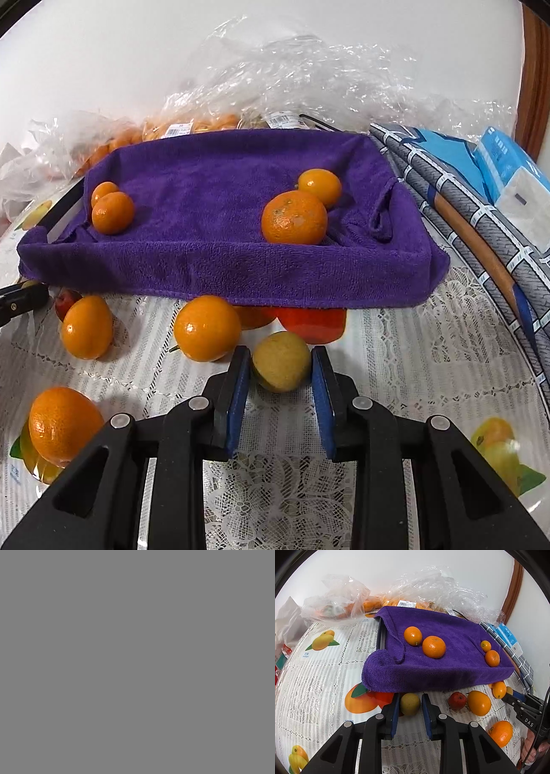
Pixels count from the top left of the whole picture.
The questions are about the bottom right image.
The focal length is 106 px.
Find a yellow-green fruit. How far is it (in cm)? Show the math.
Position in the image: (409, 703)
Endpoints: (410, 692), (410, 716)
Size in the image = 716 - 692 = 24 px
Actual size ≈ 2.6 cm
Depth = focal length * actual size / size in the image = 106 * 2.6 / 24 = 11.5 cm
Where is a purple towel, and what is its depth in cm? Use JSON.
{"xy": [446, 670], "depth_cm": 12.0}
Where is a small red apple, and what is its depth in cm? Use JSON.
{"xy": [457, 700], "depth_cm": 11.9}
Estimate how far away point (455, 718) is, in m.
0.119
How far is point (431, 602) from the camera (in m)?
0.323
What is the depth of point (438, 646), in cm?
16.0
